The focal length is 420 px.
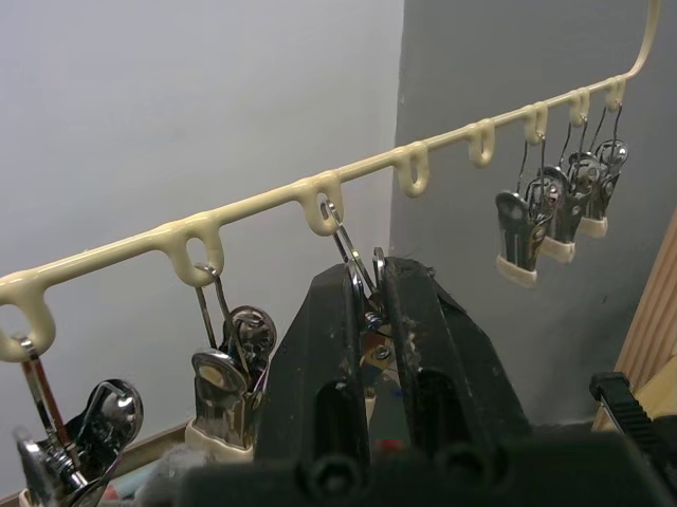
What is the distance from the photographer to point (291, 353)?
7.1cm

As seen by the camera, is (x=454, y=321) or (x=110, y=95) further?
(x=110, y=95)

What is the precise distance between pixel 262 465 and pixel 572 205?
178mm

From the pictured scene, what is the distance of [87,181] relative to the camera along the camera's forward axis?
2.271 ft

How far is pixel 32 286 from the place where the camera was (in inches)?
3.70

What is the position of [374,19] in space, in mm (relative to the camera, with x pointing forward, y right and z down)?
(839, 49, -450)

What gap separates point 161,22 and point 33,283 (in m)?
0.715

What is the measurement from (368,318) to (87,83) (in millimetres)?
731

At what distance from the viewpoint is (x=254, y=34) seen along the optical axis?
0.744 meters

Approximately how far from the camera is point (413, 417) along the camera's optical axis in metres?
0.066

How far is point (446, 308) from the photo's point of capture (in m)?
0.078

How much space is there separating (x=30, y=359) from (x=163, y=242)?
0.145 ft

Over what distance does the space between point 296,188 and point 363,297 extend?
35mm

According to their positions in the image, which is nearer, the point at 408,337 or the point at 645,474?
the point at 645,474

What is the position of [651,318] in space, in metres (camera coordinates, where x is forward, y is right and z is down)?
(0.410, 0.288, 0.068)

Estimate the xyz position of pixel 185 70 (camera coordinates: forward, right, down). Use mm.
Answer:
(711, -276, -299)

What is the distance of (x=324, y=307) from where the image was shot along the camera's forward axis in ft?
0.267

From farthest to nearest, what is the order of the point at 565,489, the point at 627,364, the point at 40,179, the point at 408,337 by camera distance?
the point at 40,179 → the point at 627,364 → the point at 408,337 → the point at 565,489

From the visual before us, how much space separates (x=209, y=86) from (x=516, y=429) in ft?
2.599

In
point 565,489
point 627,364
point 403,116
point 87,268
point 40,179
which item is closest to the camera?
point 565,489

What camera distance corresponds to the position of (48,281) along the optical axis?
9.6cm

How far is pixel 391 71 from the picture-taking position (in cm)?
90.6

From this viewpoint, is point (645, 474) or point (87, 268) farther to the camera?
point (87, 268)
